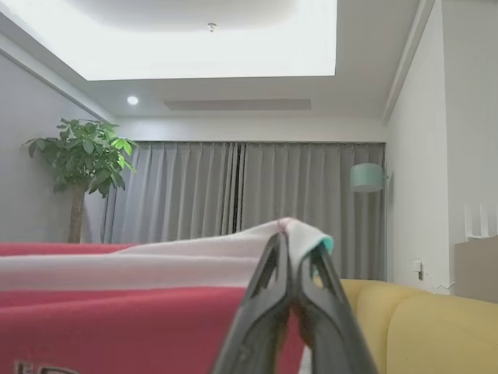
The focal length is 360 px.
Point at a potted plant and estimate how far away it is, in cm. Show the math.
Pixel: (83, 153)
Edge pixels: (54, 187), (131, 153)
Size in the image = sqrt((131 - 54)^2 + (187 - 153)^2) = 84 px
Real size ≈ 73.6 cm
Depth = focal length * real size / size in the image = 360 * 73.6 / 84 = 315.4 cm
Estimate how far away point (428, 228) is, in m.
2.03
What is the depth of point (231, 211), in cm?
382.8
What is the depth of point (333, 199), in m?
3.77
